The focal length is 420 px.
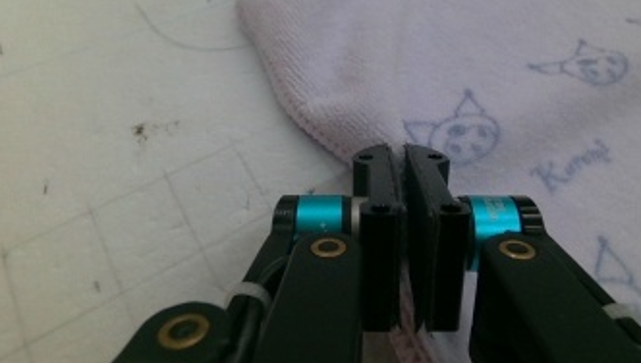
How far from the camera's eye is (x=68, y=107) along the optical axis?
0.13 meters

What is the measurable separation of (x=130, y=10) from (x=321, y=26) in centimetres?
6.8

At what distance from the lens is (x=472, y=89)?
134 millimetres

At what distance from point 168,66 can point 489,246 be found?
112 mm

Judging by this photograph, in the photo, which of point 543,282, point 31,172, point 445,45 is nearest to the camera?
point 543,282

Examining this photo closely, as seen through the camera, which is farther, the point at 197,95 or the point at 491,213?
the point at 197,95

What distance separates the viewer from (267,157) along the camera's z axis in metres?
0.12

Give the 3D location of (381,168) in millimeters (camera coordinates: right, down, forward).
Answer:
(13, -3, 89)

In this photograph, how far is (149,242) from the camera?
0.11 m

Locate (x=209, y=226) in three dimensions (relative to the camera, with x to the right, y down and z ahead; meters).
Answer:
(-0.028, 0.011, 0.110)

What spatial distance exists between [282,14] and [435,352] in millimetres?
106

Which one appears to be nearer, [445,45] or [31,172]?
[31,172]

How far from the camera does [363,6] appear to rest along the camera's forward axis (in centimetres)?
14.4

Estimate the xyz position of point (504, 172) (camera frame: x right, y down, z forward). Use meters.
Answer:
(0.054, -0.003, 0.119)

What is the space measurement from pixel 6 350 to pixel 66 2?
11.3 centimetres

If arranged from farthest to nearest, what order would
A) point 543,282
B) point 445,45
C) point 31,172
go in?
point 445,45 → point 31,172 → point 543,282

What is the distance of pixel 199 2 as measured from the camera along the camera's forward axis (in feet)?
0.49

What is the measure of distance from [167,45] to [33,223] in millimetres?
66

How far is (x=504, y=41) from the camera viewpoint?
14.6cm

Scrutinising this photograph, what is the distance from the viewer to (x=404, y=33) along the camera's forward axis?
0.464 ft

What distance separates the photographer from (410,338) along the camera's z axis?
0.269ft

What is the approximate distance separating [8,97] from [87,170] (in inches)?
1.48
